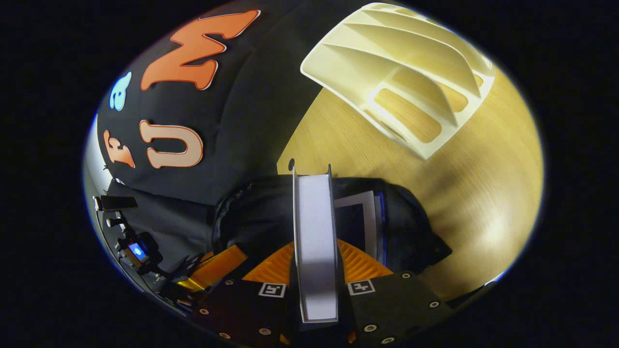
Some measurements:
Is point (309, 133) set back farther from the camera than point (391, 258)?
yes
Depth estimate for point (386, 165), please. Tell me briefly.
The camera sees point (386, 165) at a depth of 10.8 inches.
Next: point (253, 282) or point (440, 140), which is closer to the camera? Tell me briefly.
Point (253, 282) and point (440, 140) differ in depth, and the closer of them is point (253, 282).
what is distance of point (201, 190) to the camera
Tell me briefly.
The distance between the lens and point (201, 190) is 28.6 inches.
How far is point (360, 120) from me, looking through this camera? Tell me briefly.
The camera sees point (360, 120) at a depth of 13.4 inches.
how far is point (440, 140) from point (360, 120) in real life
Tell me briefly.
Taking depth into account, point (360, 120) and point (440, 140) are 8.1 inches apart.
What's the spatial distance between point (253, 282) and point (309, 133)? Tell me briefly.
Straight-line distance, point (253, 282) to point (309, 133): 21.2 inches.
